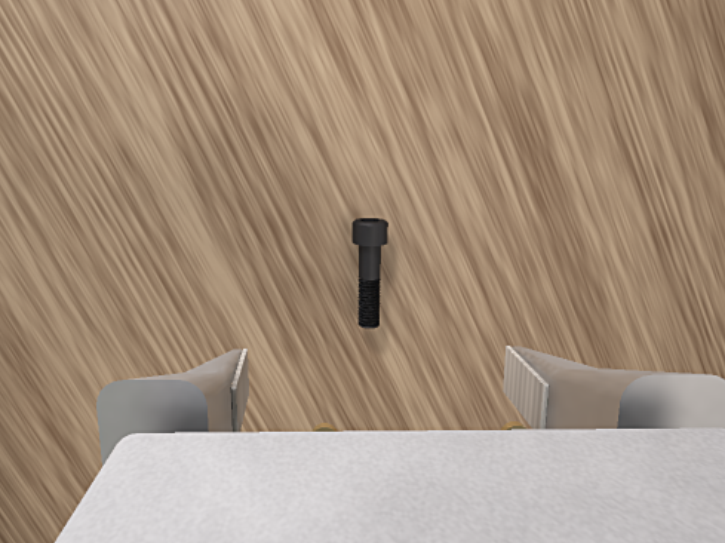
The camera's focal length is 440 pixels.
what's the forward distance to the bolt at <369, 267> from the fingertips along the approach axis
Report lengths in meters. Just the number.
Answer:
0.101
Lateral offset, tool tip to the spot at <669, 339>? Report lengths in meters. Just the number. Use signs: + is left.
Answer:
-0.190
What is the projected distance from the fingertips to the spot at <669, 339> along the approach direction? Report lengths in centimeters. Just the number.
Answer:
12.1
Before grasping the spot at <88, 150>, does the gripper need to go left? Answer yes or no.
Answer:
yes
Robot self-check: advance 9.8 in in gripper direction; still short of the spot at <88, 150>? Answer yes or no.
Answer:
no
